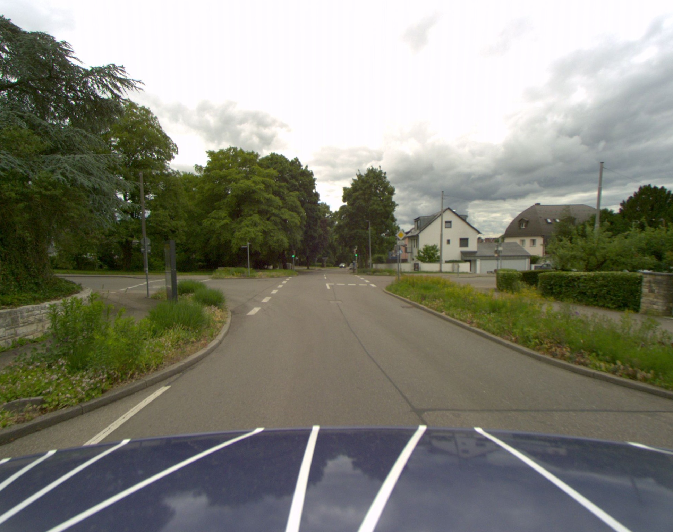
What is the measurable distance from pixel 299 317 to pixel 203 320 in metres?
3.29

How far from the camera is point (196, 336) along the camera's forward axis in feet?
21.5

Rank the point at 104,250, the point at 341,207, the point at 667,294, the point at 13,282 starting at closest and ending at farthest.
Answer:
the point at 13,282, the point at 667,294, the point at 104,250, the point at 341,207

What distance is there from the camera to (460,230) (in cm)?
4519

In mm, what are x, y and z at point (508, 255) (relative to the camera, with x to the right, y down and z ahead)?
(22983, -1380, 44295)

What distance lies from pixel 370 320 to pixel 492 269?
4007 centimetres

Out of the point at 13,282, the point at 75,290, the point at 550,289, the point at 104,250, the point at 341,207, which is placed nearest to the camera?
the point at 13,282

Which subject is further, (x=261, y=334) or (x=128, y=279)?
(x=128, y=279)

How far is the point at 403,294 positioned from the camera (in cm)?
1507

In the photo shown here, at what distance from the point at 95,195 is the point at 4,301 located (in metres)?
5.31

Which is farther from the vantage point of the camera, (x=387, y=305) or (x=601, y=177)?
(x=601, y=177)

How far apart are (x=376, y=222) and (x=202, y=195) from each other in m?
21.4

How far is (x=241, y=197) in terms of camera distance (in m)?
37.4

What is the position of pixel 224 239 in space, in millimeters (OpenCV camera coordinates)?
(-12075, -2806, 33205)

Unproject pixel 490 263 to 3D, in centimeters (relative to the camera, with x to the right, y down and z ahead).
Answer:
(2069, -27, 4446)

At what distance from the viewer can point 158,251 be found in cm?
3131

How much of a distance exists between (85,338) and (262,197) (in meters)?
32.4

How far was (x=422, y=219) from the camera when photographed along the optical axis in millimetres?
48616

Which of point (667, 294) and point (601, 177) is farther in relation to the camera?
point (601, 177)

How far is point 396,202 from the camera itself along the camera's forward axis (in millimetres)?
42009

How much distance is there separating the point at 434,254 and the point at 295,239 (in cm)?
1740

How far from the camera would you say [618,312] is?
10744mm

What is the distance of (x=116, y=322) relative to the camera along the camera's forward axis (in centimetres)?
459
